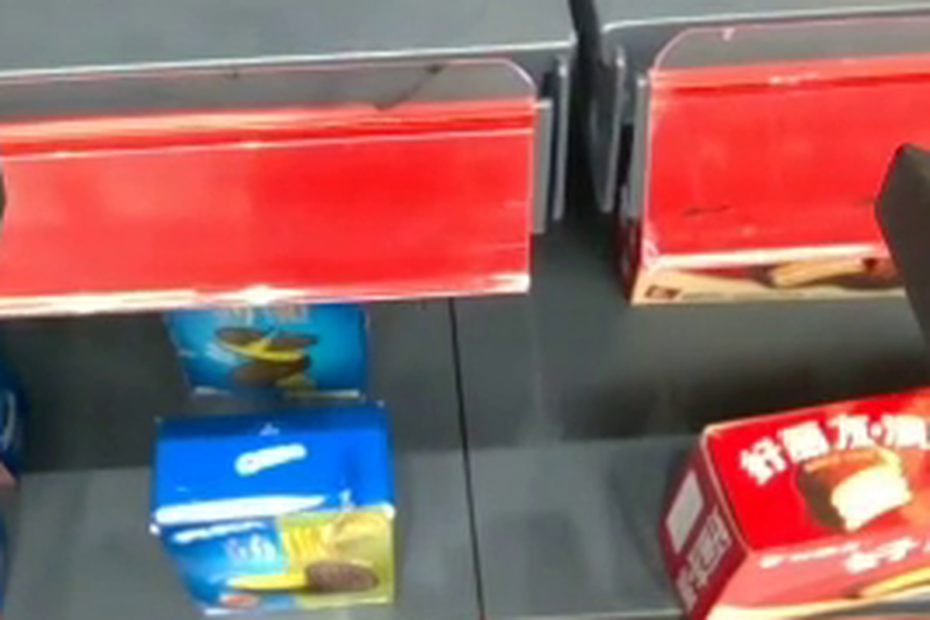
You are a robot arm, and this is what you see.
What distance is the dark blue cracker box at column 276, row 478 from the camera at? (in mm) Roughly 453 millimetres from the viewpoint.
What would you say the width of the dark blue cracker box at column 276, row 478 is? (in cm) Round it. About 9 centimetres across.
